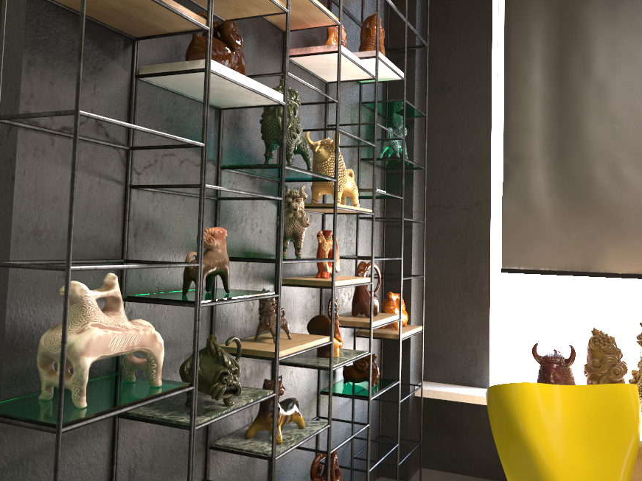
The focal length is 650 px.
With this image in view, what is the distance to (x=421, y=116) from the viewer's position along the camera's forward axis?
411cm

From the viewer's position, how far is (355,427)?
381cm

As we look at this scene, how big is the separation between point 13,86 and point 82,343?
65 cm

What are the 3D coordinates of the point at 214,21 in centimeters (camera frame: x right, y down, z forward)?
(-39, -80, 233)

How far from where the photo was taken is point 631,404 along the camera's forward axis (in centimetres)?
286

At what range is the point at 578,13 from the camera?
13.3 ft

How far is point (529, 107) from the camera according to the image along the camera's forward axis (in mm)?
4184

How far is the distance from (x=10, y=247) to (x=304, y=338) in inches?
52.8

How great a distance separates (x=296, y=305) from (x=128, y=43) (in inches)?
59.7

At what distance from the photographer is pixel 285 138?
229 centimetres

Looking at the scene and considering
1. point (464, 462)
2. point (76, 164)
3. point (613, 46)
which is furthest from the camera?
point (464, 462)

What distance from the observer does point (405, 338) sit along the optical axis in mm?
3730

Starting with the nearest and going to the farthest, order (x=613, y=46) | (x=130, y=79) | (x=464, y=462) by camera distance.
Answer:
(x=130, y=79), (x=613, y=46), (x=464, y=462)

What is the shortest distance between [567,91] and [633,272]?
117cm

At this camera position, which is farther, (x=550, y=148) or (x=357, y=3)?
(x=550, y=148)

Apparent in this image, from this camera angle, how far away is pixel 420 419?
4421 mm

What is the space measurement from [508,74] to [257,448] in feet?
9.83

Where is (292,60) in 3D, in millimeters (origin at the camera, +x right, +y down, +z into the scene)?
(-130, -816, 2908)

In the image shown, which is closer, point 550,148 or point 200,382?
point 200,382

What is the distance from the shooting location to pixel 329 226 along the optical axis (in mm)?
3388

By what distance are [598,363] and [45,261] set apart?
2.80 meters

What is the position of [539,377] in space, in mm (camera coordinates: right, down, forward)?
(1158, 721, 3548)
